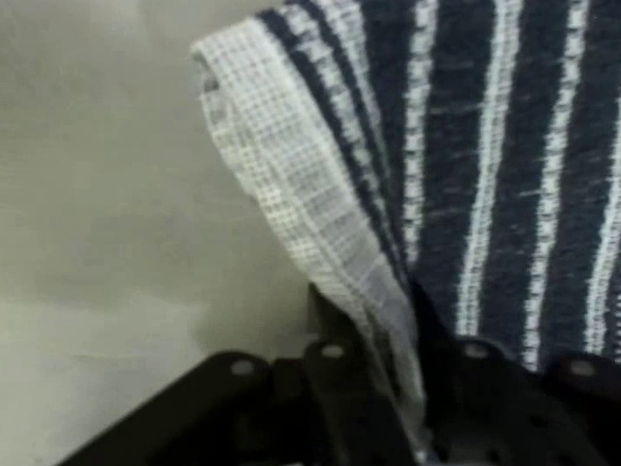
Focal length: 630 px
I need to know: is pixel (47, 392) over 30 cm from the camera? True or false?
false
Is it more than 7 cm from the camera to pixel (138, 292)? True or false?
true
From where the camera sits, does pixel (362, 336) lie nearer than pixel (296, 392)? True or false?
false
I need the actual distance from pixel (47, 392) to pixel (296, 392), not the on-screen one. Answer in centimeters. Digits only.
7.5
